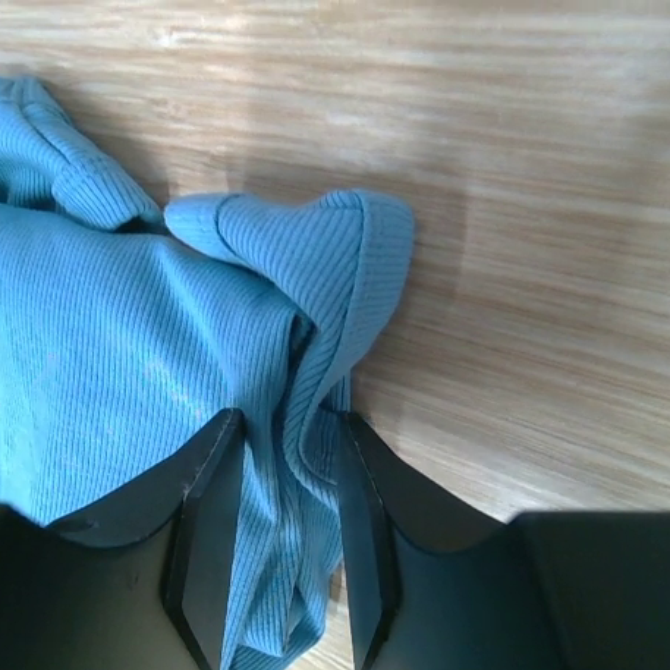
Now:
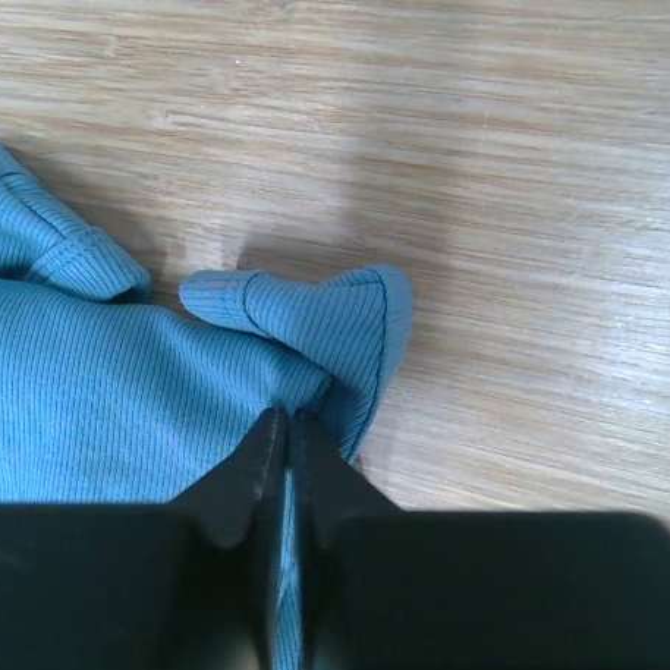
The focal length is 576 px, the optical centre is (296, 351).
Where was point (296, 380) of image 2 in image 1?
[274, 317]
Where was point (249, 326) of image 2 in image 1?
[229, 253]
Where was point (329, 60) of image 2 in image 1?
out of view
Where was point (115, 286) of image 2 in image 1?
[116, 215]
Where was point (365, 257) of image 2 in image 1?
[370, 184]
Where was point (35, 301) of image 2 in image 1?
[46, 229]
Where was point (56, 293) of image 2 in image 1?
[68, 222]
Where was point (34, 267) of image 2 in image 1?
[54, 197]
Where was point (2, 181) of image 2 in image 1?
[21, 109]
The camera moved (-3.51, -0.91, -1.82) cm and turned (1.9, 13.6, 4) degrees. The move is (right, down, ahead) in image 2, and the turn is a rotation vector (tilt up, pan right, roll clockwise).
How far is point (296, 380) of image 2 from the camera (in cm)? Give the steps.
In image 1: (274, 317)
Lens distortion: small
Corrected for the turn = (274, 317) rotated by (-1.9, -13.6, -4) degrees = (132, 342)
Parallax in x = 132 - 296 = -164 px
Pixels from centre = 132 - 296 = -164 px
Depth = (focal length * move right - pixels from centre * move ahead) / parallax = (576 * (-3.51) - (-164) * (-1.82)) / (-164) = (-2021.76 - 298.48) / (-164) = -2320.24 / (-164) = 14.1 cm
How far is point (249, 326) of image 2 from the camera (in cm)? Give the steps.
In image 1: (229, 253)
Lens distortion: small
Corrected for the turn = (229, 253) rotated by (-1.9, -13.6, -4) degrees = (78, 277)
Parallax in x = 78 - 249 = -171 px
Pixels from centre = 78 - 296 = -218 px
Depth = (focal length * move right - pixels from centre * move ahead) / parallax = (576 * (-3.51) - (-218) * (-1.82)) / (-171) = (-2021.76 - 396.76) / (-171) = -2418.52 / (-171) = 14.1 cm
